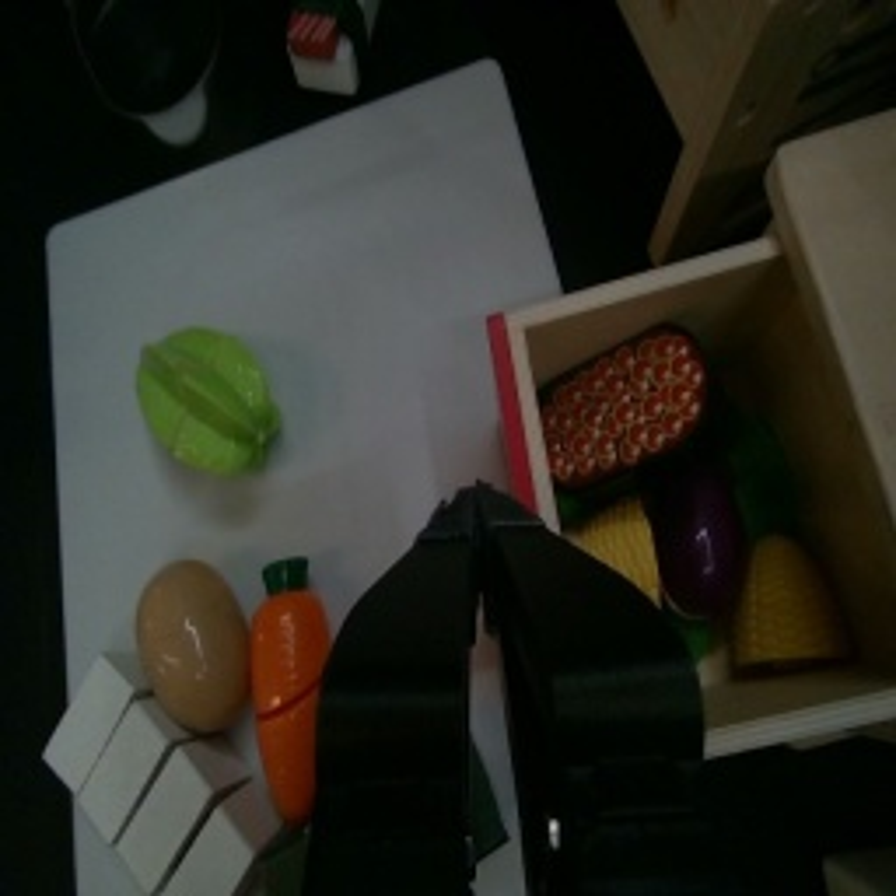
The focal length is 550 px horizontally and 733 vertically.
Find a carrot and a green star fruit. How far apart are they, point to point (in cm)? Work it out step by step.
Carrot: pixel (292, 687), depth ~ 22.7 cm
Green star fruit: pixel (208, 397), depth ~ 24.5 cm
Offset across the image ~ 10.1 cm
Depth offset = 24.5 - 22.7 = 1.8 cm
Total distance = sqrt(offset across the image**2 + depth offset**2) = sqrt(10.1**2 + 1.8**2) = 10.3 cm
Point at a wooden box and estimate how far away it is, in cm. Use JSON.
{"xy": [841, 194], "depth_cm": 16.7}
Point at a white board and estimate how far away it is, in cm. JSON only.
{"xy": [313, 246], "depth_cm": 30.4}
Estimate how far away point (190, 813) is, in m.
0.212
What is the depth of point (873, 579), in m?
0.183
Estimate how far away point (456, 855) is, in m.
0.065
